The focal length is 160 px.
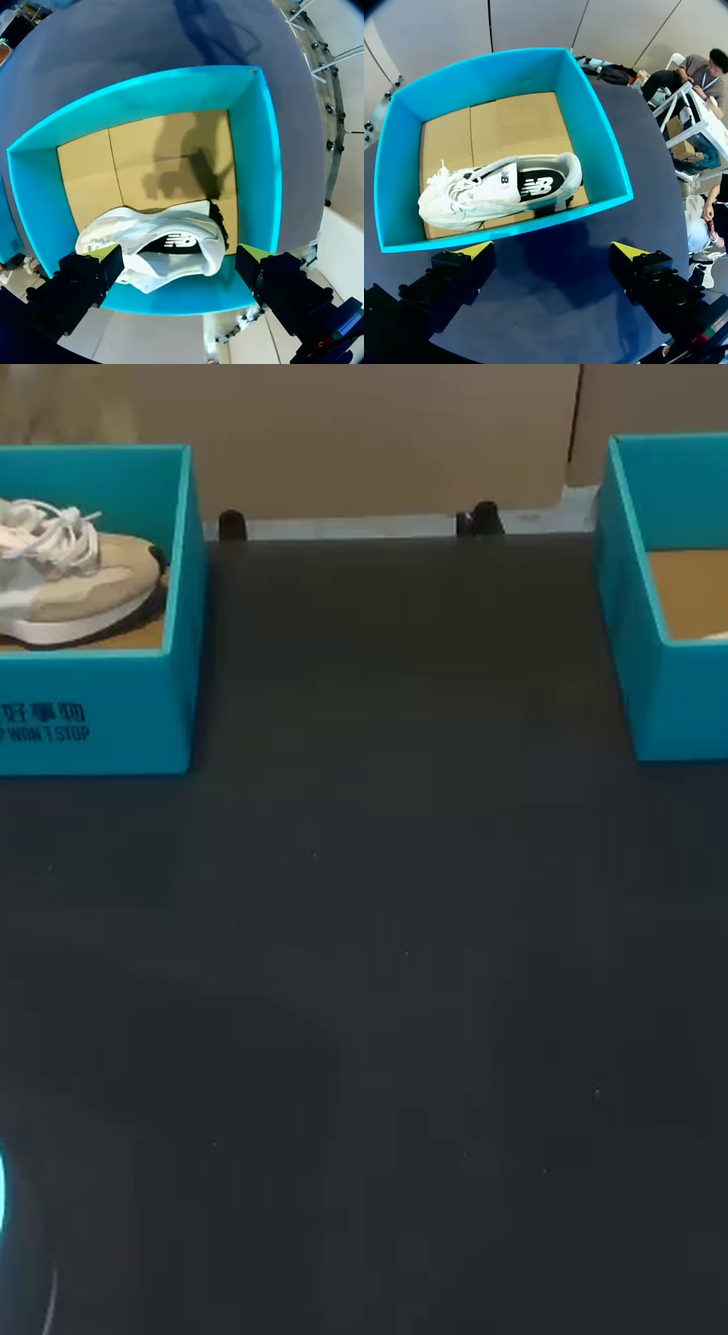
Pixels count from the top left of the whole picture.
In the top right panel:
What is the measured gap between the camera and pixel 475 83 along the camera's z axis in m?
0.26

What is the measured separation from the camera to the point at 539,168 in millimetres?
268

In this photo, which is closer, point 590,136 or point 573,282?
point 590,136

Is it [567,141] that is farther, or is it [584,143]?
[567,141]

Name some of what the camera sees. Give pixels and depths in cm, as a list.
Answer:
- white sneaker [497,189]: 19.6 cm

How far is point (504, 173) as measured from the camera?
203 mm

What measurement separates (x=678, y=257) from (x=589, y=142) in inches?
17.15

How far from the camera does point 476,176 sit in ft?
0.67

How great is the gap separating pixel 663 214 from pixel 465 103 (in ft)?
1.85

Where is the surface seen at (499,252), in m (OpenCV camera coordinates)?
(-0.090, 0.135, 0.275)

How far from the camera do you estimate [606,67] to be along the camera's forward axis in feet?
4.63

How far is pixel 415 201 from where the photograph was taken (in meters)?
0.25

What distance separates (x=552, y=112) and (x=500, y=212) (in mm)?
258

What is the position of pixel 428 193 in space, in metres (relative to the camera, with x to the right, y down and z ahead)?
(-0.200, 0.018, 0.216)

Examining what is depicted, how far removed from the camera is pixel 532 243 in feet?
0.94

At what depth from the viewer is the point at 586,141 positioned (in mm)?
266

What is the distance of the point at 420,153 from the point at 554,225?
35.0 cm

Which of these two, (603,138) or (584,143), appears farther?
(584,143)
